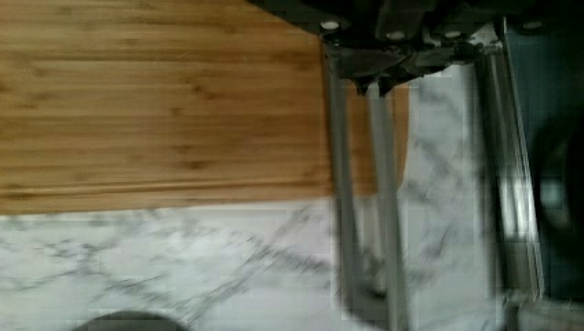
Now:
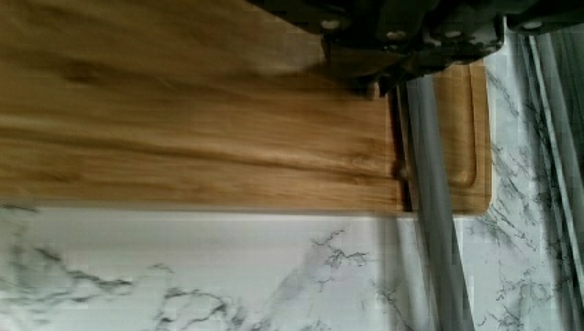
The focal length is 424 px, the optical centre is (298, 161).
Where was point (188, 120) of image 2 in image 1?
[230, 173]
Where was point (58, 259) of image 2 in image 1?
[198, 222]
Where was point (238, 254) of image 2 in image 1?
[260, 217]
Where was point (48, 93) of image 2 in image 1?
[187, 173]
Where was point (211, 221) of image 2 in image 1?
[248, 206]
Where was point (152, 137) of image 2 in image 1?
[219, 181]
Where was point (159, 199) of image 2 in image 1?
[222, 202]
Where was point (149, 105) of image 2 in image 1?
[217, 171]
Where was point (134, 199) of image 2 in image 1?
[215, 203]
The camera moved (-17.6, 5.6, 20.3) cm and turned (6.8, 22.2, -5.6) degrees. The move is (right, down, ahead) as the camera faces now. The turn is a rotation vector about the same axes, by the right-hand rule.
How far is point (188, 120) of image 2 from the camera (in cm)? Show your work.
Same point in image 1: (230, 173)
Lens distortion: small
Without the rotation = (230, 173) rotated by (-6.8, -22.2, 5.6) degrees = (35, 213)
Disparity in x = 35 − 188 = -153 px
Pixels from centre = 35 − 298 = -263 px
Depth = (focal length × move right − pixels from centre × move ahead) / disparity = (424 × (-17.6) − (-263) × 20.3) / (-153) = (-7462.4 − (-5338.9)) / (-153) = -2123.5 / (-153) = 13.9 cm
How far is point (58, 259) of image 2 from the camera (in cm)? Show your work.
Same point in image 1: (198, 222)
Lens distortion: small
Without the rotation = (198, 222) rotated by (-6.8, -22.2, 5.6) degrees = (-20, 271)
Disparity in x = -20 − 58 = -78 px
Pixels from centre = -20 − 298 = -318 px
Depth = (focal length × move right − pixels from centre × move ahead) / disparity = (424 × (-17.6) − (-318) × 20.3) / (-78) = (-7462.4 − (-6455.4)) / (-78) = -1007 / (-78) = 12.9 cm
